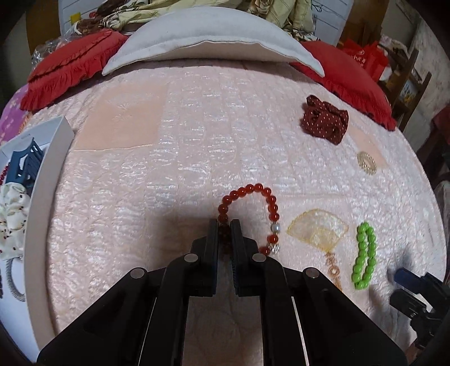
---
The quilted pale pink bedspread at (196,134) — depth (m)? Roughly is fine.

0.17 metres

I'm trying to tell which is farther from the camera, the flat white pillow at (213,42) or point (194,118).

the flat white pillow at (213,42)

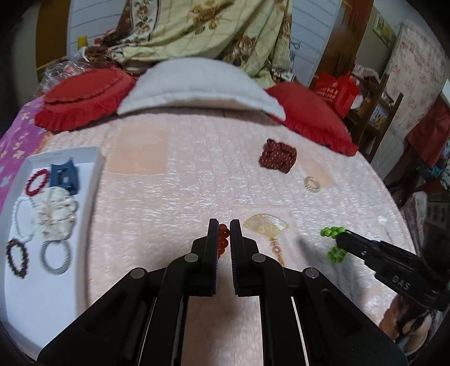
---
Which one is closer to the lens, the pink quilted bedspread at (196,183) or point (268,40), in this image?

the pink quilted bedspread at (196,183)

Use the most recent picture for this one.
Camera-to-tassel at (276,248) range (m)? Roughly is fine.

0.23 metres

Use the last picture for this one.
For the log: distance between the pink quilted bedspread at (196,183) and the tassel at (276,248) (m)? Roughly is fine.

0.16 metres

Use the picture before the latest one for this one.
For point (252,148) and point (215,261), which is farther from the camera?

point (252,148)

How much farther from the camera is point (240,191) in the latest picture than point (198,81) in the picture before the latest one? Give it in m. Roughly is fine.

0.05 metres

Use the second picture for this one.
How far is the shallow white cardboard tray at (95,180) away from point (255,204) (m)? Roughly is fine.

0.26 metres

